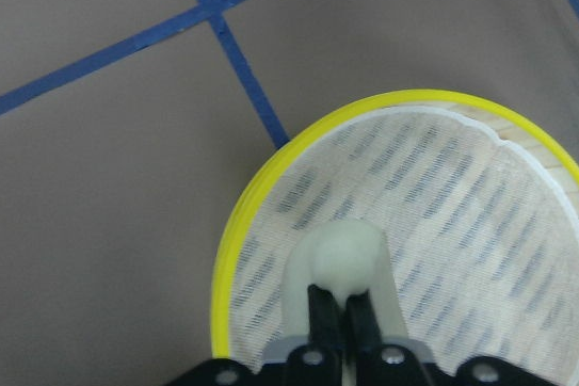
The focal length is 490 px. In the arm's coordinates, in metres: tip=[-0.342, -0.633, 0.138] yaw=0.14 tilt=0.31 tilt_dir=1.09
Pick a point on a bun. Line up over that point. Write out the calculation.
Bun: at (341, 257)
Where the gripper would land: (285, 274)
Gap right in the picture ≈ -0.002 m
Gap up in the picture ≈ 0.020 m
Picture right, in the arm's axes = (cos(yaw), sin(yaw)) = (cos(0.14), sin(0.14)) = (0.990, 0.140)
Picture up, in the arm's axes = (-sin(yaw), cos(yaw)) = (-0.140, 0.990)
Move = gap right * picture right + gap up * picture up = -0.002 * (0.990, 0.140) + 0.020 * (-0.140, 0.990) = (-0.005, 0.020) m
Goal = tip + move = (-0.342, -0.633) + (-0.005, 0.020) = (-0.347, -0.613) m
Distance to move = sqrt((-0.005)^2 + 0.020^2) = 0.021 m
Already lined up (within 0.02 m)? 0.021 >= 0.02, so no
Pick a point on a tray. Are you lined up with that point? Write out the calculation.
Tray: at (241, 212)
Where the gripper would land: (285, 274)
Gap right in the picture ≈ -0.027 m
Gap up in the picture ≈ 0.033 m
Picture right, in the arm's axes = (cos(yaw), sin(yaw)) = (cos(0.14), sin(0.14)) = (0.990, 0.140)
Picture up, in the arm's axes = (-sin(yaw), cos(yaw)) = (-0.140, 0.990)
Move = gap right * picture right + gap up * picture up = -0.027 * (0.990, 0.140) + 0.033 * (-0.140, 0.990) = (-0.031, 0.029) m
Goal = tip + move = (-0.342, -0.633) + (-0.031, 0.029) = (-0.373, -0.604) m
Distance to move = sqrt((-0.031)^2 + 0.029^2) = 0.042 m
Lined up (within 0.02 m)? 0.042 >= 0.02, so no
